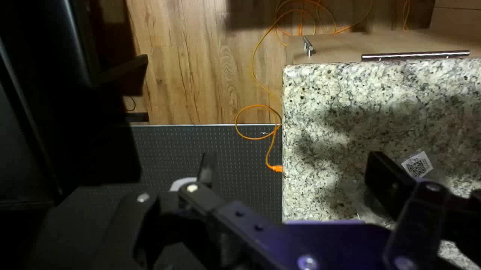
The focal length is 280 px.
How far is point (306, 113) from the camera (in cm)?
54.9
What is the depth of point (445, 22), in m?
1.077
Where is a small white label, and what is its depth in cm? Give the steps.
Position in the image: (418, 166)
Edges: (411, 156), (423, 176)
Size in the image = √((423 − 411)² + (176 − 156)²) = 23 px
True size ≈ 4.8 cm
Distance from the camera = focal length × true size ÷ size in the image = 280 × 4.8 ÷ 23 = 58.4 cm
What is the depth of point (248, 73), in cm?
140.6
